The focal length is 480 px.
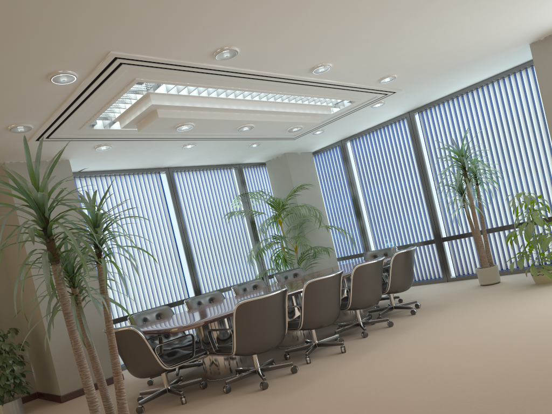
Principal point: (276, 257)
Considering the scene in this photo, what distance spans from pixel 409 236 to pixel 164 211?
4.48m

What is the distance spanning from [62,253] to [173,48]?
228cm

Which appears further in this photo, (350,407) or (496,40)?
(496,40)

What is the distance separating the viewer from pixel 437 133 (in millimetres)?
8100

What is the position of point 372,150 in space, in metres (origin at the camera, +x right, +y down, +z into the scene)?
(1.85, -2.04, 9.07)

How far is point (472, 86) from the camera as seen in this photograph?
744 cm

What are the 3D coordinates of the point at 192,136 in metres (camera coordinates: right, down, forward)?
(-1.15, -1.68, 6.59)

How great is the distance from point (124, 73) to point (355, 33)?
216 centimetres

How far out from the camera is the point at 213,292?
22.3ft

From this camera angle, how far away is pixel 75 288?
259cm

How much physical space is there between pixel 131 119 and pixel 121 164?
2305 mm

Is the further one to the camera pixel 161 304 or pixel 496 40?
pixel 161 304

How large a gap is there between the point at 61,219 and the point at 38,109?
1974 mm

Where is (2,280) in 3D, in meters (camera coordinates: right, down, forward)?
(-3.70, 0.31, 6.44)

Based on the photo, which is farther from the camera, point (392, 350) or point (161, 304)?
point (161, 304)

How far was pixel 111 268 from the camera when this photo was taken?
738 centimetres

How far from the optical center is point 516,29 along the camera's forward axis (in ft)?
17.8

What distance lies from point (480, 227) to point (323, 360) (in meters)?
4.36

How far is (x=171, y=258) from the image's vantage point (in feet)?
26.7

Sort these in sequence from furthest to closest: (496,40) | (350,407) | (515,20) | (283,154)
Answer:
(283,154) → (496,40) → (515,20) → (350,407)

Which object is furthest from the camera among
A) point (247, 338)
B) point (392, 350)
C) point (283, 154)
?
point (283, 154)

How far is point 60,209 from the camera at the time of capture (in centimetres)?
619

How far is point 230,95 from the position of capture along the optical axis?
545cm
